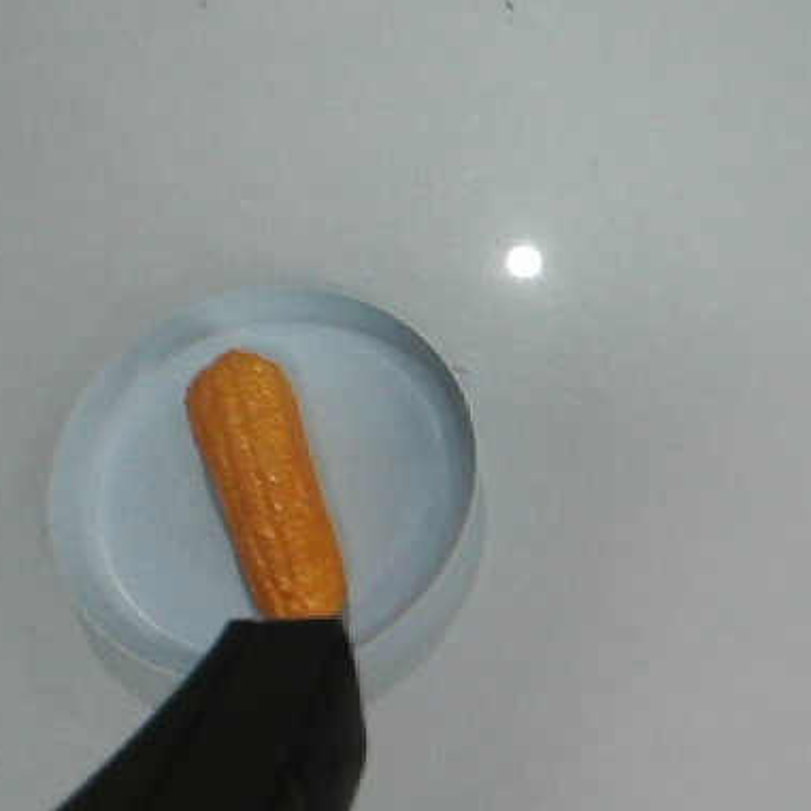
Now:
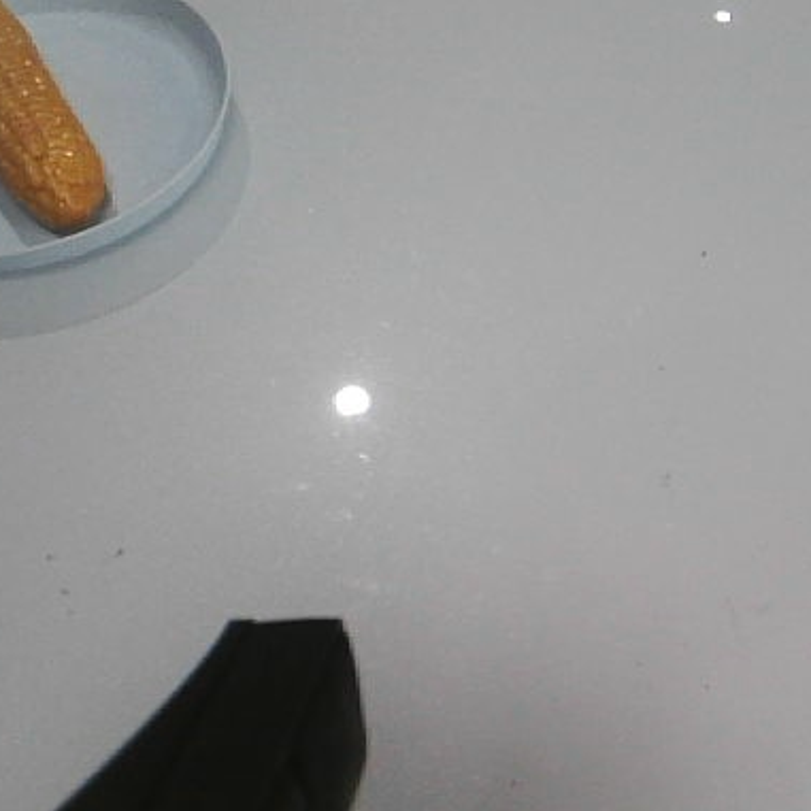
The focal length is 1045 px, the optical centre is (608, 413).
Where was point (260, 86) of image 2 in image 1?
[505, 463]
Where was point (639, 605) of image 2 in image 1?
out of view
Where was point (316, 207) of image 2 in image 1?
[541, 640]
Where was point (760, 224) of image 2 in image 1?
out of view
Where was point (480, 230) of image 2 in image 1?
[698, 700]
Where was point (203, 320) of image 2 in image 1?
[419, 772]
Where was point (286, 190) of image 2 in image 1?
[514, 612]
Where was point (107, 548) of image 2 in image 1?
out of view
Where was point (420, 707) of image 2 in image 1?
out of view
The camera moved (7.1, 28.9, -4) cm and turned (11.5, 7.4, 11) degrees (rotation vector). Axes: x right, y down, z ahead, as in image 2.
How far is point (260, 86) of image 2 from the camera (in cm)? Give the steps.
Match in image 1: (505, 463)
Lens distortion: small
With the camera's turn undone = (505, 463) rotated by (-11.5, -7.4, -11) degrees = (394, 714)
Shift in y = 714 - 86 = 628 px
Pixels from centre = 714 - 413 = 301 px
Depth = (focal length * move down - pixels from centre * move ahead) / shift = (1045 * 28.9 - 301 * (-4)) / 628 = (30200.5 - (-1204)) / 628 = 31404.5 / 628 = 50.0 cm
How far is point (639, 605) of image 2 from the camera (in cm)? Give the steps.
Match in image 1: out of view, so can't triangulate
Depth by eye: about 37.8 cm
